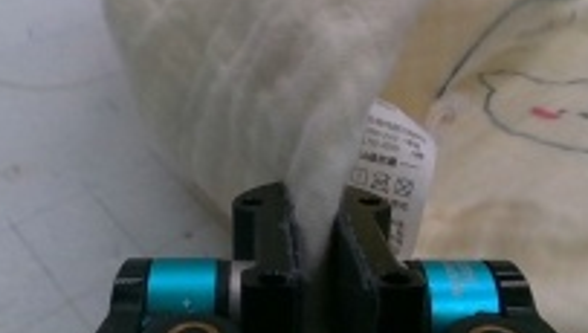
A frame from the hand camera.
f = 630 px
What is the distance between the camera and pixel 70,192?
Around 148 millimeters.
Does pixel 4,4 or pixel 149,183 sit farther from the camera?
Pixel 4,4, by depth.
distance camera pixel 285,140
Approximately 105 millimeters.
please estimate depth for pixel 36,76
Its depth is about 172 millimeters.
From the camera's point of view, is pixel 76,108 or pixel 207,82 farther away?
Pixel 76,108 sits farther back.
